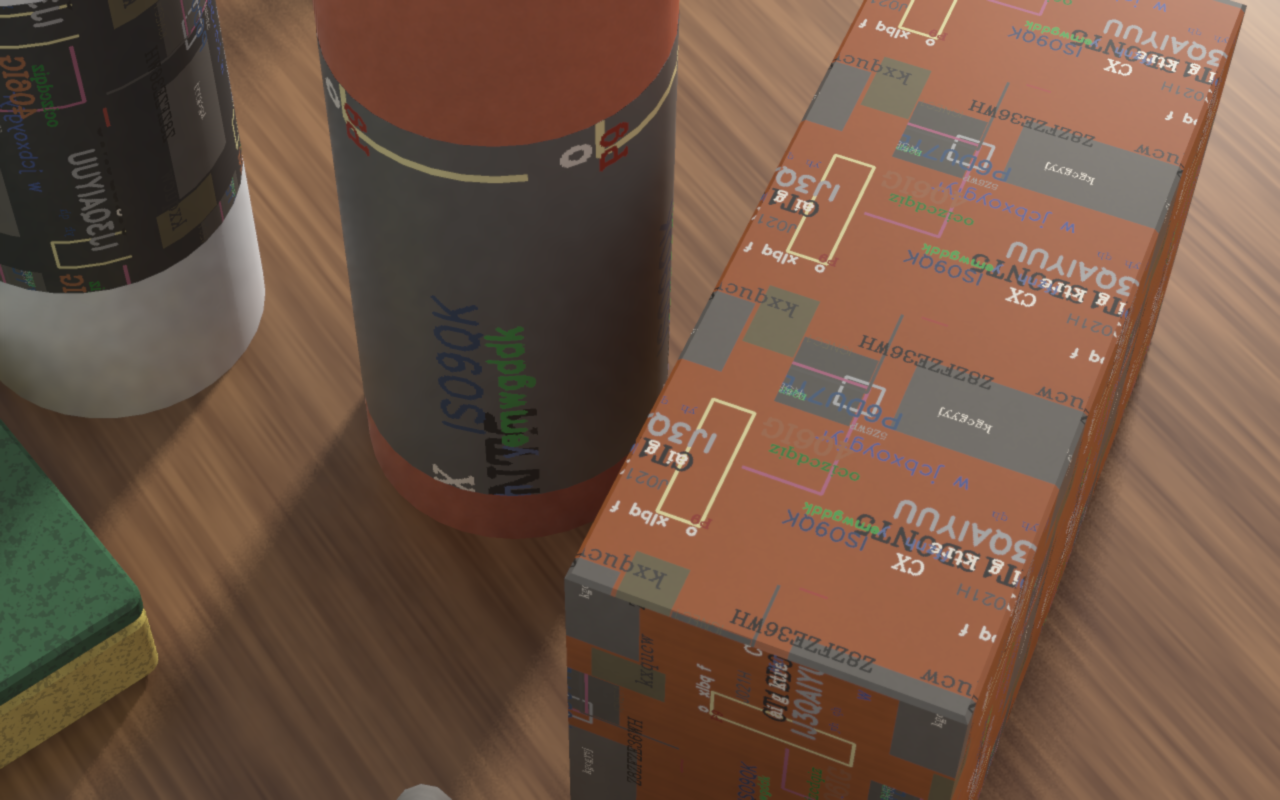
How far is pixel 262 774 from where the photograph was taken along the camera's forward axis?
0.457 metres

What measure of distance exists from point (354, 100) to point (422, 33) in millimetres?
26

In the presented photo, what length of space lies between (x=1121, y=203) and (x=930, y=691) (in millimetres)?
100

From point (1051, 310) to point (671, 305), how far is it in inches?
5.35

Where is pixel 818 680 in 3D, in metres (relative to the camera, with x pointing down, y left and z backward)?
(0.041, -0.026, -0.363)

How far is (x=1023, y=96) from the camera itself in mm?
427

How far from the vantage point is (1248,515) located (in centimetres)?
49.2

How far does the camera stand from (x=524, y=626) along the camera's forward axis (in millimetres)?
476

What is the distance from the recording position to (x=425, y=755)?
0.459 meters

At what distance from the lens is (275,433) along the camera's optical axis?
50.2 centimetres

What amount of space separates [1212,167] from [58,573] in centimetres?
26.1

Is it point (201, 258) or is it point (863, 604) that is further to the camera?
point (201, 258)

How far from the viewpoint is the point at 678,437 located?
0.384 metres

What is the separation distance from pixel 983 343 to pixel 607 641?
0.250ft

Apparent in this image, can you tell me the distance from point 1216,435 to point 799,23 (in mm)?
139

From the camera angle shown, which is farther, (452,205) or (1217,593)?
(1217,593)

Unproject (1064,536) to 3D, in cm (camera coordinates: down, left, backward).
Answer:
(2.4, -7.5, -44.2)

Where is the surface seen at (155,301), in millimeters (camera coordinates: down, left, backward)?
(-19, 93, -480)

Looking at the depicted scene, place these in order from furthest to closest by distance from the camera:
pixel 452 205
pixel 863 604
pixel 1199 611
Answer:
pixel 1199 611 > pixel 452 205 > pixel 863 604

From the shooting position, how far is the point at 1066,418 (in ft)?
1.271

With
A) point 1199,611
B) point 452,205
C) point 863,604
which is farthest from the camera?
point 1199,611

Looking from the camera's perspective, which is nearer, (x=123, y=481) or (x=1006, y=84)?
(x=1006, y=84)

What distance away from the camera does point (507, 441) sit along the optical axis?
461 mm
